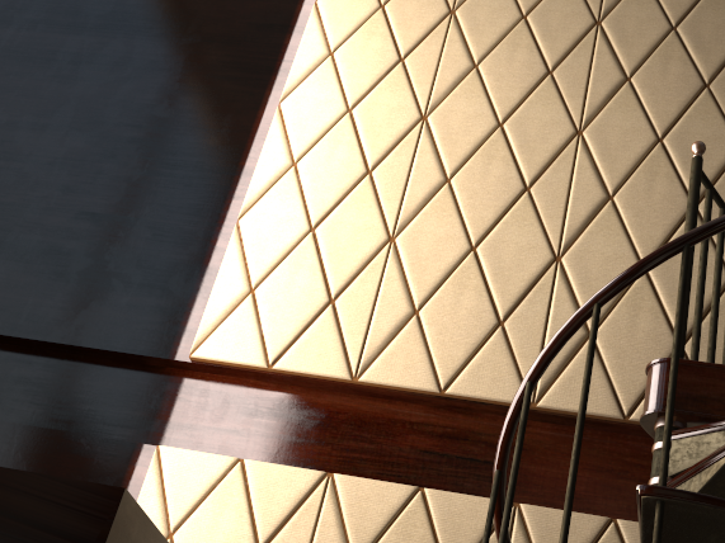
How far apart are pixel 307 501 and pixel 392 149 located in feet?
4.80

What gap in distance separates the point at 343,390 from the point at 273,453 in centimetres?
32

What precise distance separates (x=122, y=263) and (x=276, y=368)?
792 millimetres

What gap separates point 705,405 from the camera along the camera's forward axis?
2893 mm

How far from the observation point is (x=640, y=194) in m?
4.06

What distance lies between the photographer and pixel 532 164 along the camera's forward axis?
420 centimetres

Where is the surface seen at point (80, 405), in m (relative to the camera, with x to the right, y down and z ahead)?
(-0.99, 0.47, 3.99)

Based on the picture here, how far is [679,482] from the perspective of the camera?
8.89 feet

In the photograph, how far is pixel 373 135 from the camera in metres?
4.38

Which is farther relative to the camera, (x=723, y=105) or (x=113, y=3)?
(x=113, y=3)

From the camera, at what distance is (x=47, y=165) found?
4557 millimetres

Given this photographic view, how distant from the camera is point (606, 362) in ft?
12.1

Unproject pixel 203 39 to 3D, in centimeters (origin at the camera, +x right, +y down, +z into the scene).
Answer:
(-67, -98, 484)

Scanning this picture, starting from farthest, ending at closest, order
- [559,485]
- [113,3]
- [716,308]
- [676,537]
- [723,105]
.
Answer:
1. [113,3]
2. [723,105]
3. [559,485]
4. [716,308]
5. [676,537]

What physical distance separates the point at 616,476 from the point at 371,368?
34.7 inches

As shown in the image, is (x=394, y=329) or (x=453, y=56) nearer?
(x=394, y=329)

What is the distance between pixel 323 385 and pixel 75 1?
2306 millimetres

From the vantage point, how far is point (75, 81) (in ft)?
15.8

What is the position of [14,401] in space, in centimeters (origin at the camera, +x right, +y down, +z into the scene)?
(-124, 46, 404)

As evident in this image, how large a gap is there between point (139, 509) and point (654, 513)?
3.68ft

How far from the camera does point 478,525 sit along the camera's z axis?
3.44 meters

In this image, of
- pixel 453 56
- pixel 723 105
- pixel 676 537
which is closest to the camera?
pixel 676 537

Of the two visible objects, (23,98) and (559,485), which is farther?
(23,98)
